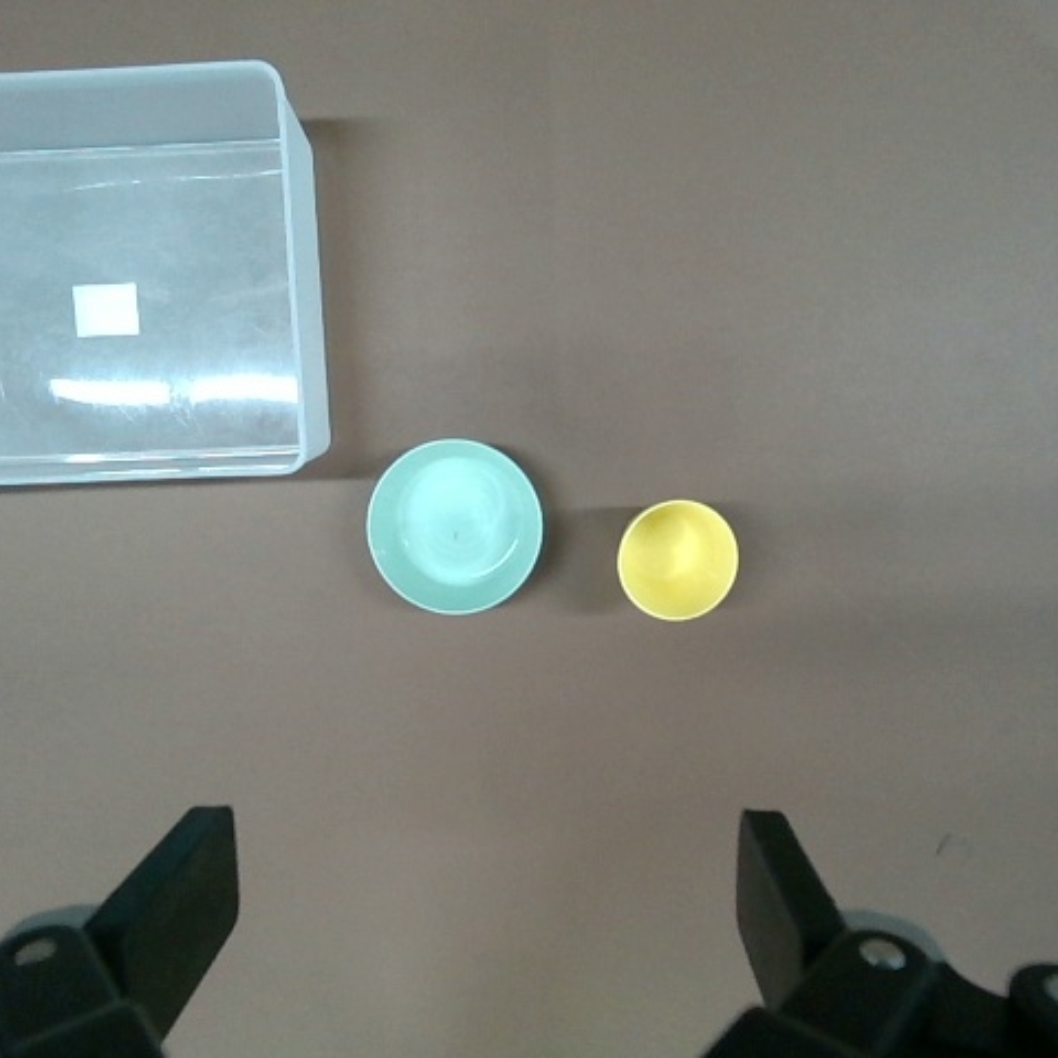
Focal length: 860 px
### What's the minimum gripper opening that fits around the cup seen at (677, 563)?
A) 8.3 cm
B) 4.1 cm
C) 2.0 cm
A

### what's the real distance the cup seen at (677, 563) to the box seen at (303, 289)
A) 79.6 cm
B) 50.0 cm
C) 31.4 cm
C

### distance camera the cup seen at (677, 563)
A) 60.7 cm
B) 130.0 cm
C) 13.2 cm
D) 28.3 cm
A

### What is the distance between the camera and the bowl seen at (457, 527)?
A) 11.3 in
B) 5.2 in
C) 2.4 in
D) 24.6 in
D

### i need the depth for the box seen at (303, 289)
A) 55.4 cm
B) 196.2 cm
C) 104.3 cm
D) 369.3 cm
A

